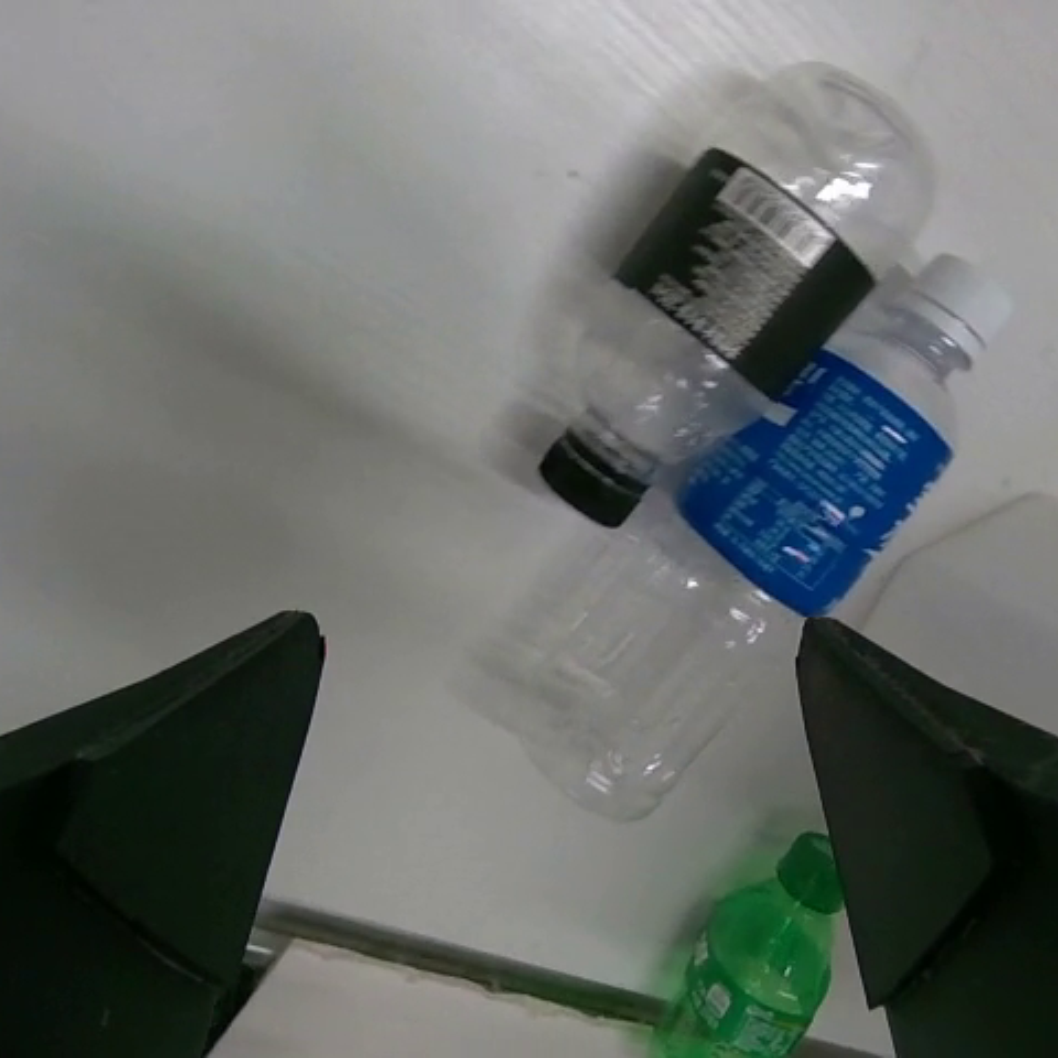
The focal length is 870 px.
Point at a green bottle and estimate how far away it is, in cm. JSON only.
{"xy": [761, 964], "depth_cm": 37.9}
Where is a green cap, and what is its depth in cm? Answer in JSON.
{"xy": [810, 880], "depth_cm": 37.6}
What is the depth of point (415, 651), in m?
0.316
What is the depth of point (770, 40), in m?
0.250
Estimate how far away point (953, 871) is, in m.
0.085
